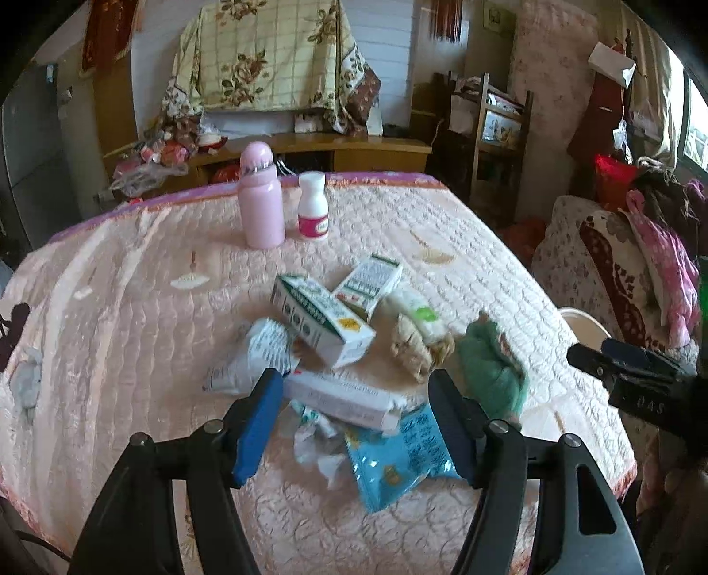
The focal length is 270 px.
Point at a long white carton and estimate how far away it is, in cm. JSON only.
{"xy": [328, 326], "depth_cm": 24.6}
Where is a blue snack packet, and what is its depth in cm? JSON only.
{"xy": [389, 465], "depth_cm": 18.6}
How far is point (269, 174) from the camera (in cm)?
33.9
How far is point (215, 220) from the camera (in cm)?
48.9
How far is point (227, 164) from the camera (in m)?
1.216
